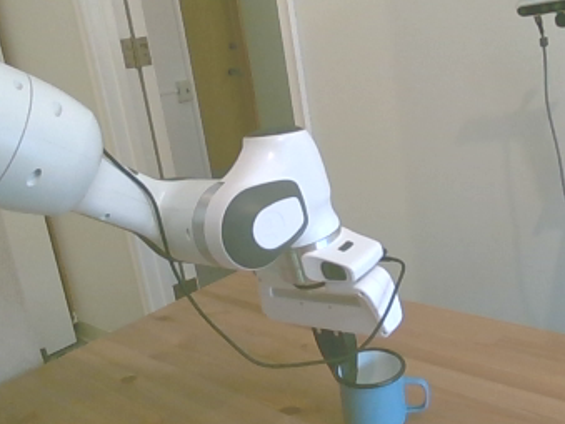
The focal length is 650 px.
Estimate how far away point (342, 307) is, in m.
0.765
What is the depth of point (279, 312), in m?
0.839
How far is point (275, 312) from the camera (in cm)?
84.3
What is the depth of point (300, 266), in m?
0.743
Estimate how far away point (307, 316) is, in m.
0.808
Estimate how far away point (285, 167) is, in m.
0.701
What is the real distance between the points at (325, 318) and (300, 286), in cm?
5.3
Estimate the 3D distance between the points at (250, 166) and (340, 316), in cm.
21.5
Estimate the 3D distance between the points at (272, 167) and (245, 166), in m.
0.028
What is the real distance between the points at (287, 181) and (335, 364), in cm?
26.9
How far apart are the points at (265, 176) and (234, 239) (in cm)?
7.9
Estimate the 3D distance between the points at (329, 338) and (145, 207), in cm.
27.7
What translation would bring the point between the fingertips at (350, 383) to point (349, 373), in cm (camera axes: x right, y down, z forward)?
-0.2, -1.9, -2.2
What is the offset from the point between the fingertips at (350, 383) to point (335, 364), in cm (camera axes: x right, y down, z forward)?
-1.9, -2.8, -1.7
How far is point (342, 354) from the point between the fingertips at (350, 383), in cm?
5.6
